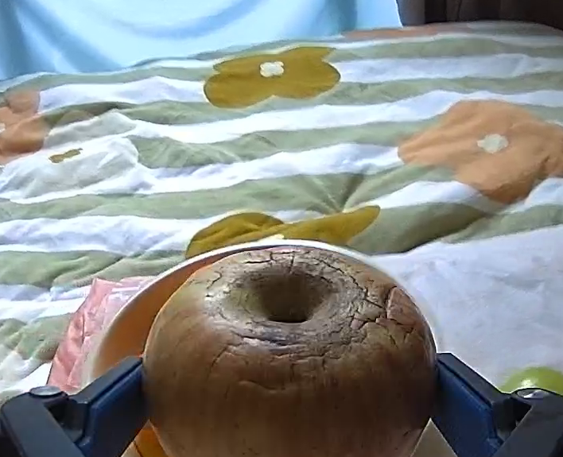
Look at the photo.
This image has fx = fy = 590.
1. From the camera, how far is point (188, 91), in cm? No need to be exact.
113 cm from the camera.
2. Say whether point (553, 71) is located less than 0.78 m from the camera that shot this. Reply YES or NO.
NO.
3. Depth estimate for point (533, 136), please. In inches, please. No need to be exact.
35 in, roughly.
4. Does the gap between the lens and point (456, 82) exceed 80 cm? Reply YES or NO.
YES.
